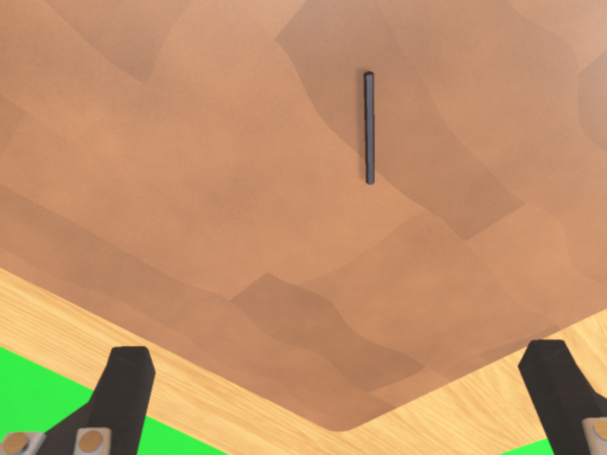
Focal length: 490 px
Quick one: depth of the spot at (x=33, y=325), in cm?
Estimated at 25.3 centimetres.
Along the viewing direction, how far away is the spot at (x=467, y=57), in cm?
16.7 centimetres from the camera.
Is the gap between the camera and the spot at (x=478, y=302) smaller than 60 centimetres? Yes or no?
yes
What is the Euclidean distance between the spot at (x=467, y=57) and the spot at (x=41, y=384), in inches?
65.2 inches
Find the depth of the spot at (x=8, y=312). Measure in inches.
Looks like 9.7 inches.
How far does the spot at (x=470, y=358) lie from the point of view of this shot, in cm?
It's 28.5 centimetres away.
